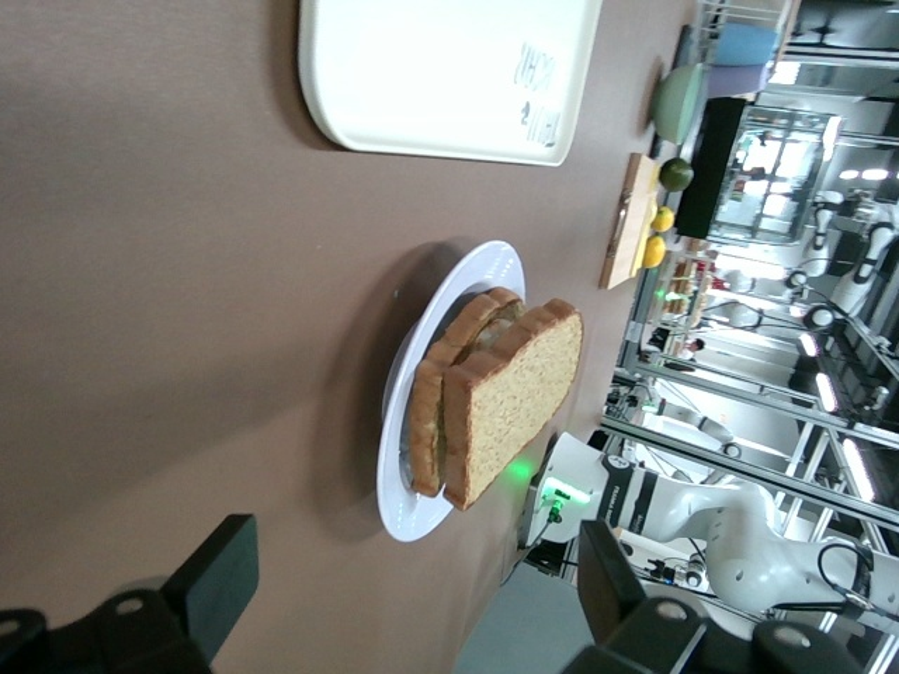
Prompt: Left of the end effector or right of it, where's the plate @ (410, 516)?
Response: Left

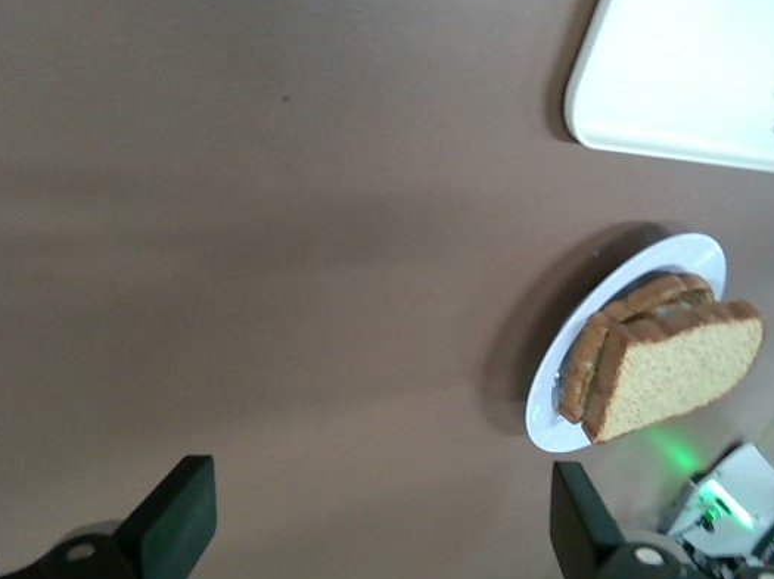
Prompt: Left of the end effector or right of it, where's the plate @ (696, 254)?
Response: Right

